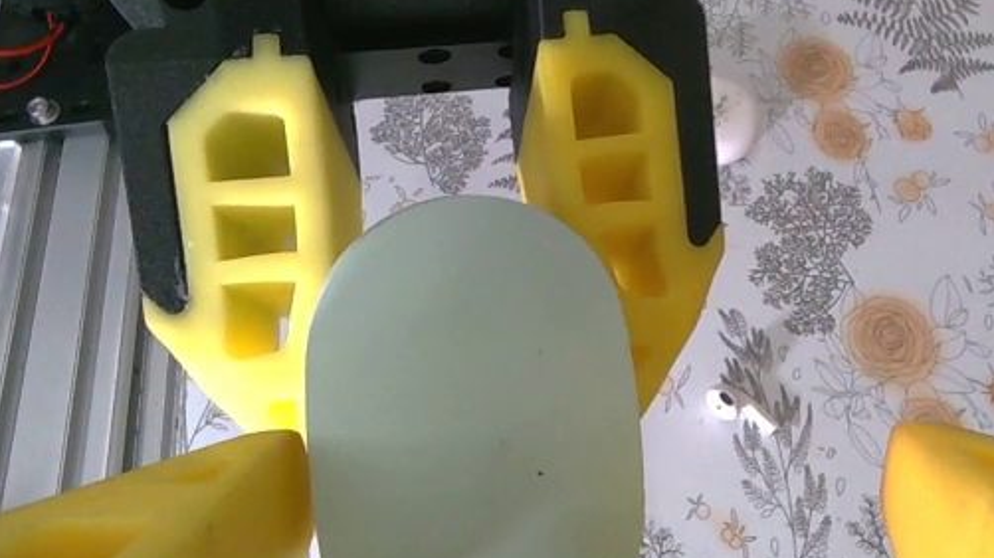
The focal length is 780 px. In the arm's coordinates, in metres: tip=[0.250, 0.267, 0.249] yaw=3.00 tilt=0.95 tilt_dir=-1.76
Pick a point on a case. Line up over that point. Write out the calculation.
Case: pixel (472, 430)
Where the gripper would land: (601, 467)
Offset right in the picture ~ -0.016 m
Offset up in the picture ~ 0.004 m
Picture right, in the arm's axes = (cos(yaw), sin(yaw)) = (cos(3.00), sin(3.00)) = (-0.990, 0.141)
Picture up, in the arm's axes = (-sin(yaw), cos(yaw)) = (-0.141, -0.990)
Move = offset right * picture right + offset up * picture up = -0.016 * (-0.990, 0.141) + 0.004 * (-0.141, -0.990) = (0.015, -0.006) m
New position = tip + move = (0.250, 0.267) + (0.015, -0.006) = (0.265, 0.261) m
Distance to move = sqrt(0.015**2 + (-0.006)**2) = 0.016 m
Lined up before moving (within 0.02 m)? 0.016 < 0.02, so yes
